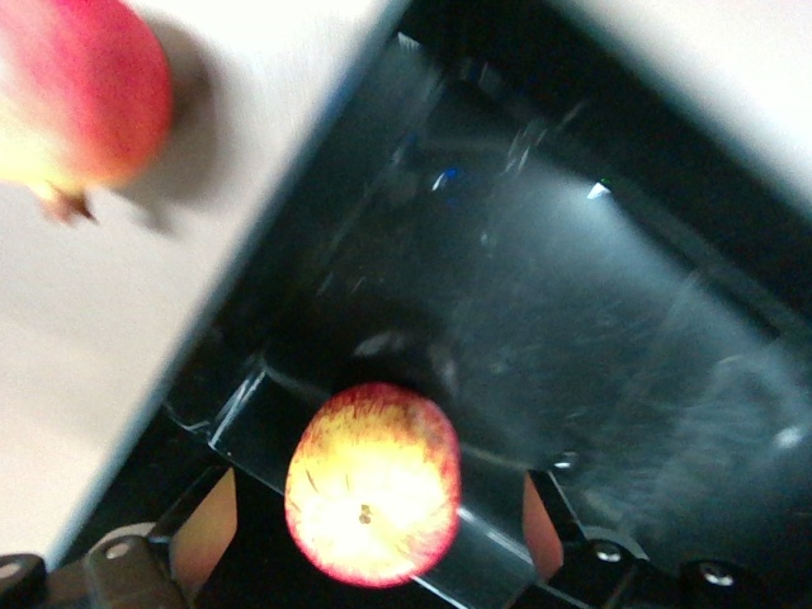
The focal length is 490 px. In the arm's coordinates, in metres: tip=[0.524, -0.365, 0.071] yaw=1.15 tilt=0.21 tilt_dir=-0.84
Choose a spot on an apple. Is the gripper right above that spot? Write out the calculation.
Apple: at (372, 482)
Where the gripper would land: (382, 481)
Error right in the image ≈ -0.004 m
Error up in the image ≈ -0.001 m
Image right, in the arm's axes = (cos(yaw), sin(yaw)) = (cos(1.15), sin(1.15)) = (0.408, 0.913)
Image up, in the arm's axes = (-sin(yaw), cos(yaw)) = (-0.913, 0.408)
Move = error right × image right + error up × image up = -0.004 × (0.408, 0.913) + (-0.001) × (-0.913, 0.408) = (-0.001, -0.004) m
Goal = tip + move = (0.524, -0.365) + (-0.001, -0.004) = (0.523, -0.369) m
Distance to move = √((-0.001)² + (-0.004)²) = 0.004 m
Lined up (within 0.02 m)? 0.004 < 0.02, so yes
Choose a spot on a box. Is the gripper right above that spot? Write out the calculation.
Box: at (572, 319)
Where the gripper would land: (382, 481)
Error right in the image ≈ 0.076 m
Error up in the image ≈ 0.041 m
Image right, in the arm's axes = (cos(yaw), sin(yaw)) = (cos(1.15), sin(1.15)) = (0.408, 0.913)
Image up, in the arm's axes = (-sin(yaw), cos(yaw)) = (-0.913, 0.408)
Move = error right × image right + error up × image up = 0.076 × (0.408, 0.913) + 0.041 × (-0.913, 0.408) = (-0.006, 0.086) m
Goal = tip + move = (0.524, -0.365) + (-0.006, 0.086) = (0.518, -0.279) m
Distance to move = √((-0.006)² + 0.086²) = 0.086 m
Lined up (within 0.02 m)? 0.086 ≥ 0.02, so no
